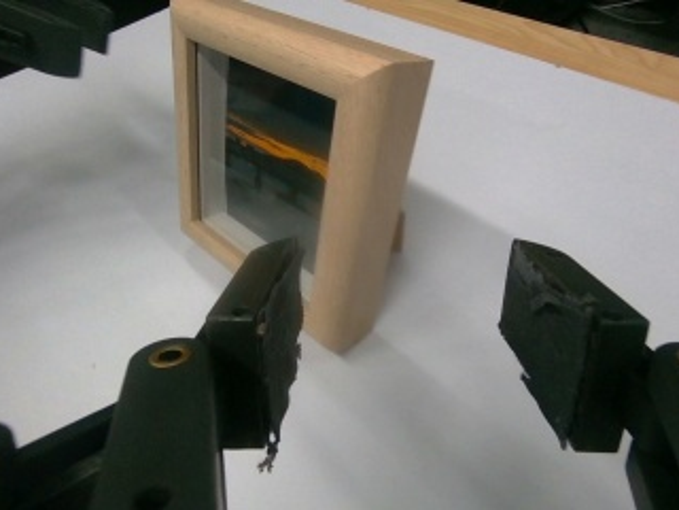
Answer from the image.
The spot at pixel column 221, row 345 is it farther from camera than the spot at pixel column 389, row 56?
Nope.

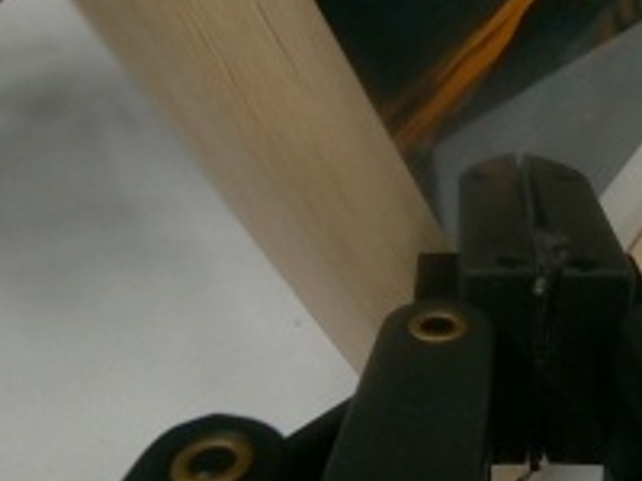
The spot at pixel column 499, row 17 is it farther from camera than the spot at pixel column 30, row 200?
Nope.

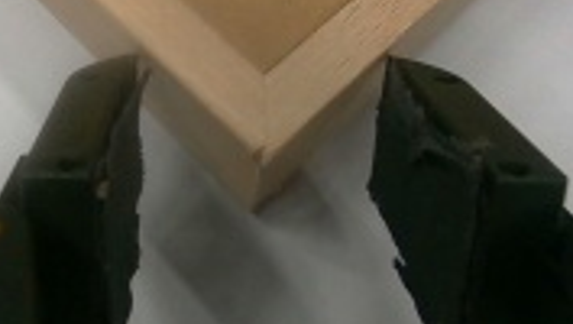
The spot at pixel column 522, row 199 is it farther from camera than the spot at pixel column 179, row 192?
Nope.

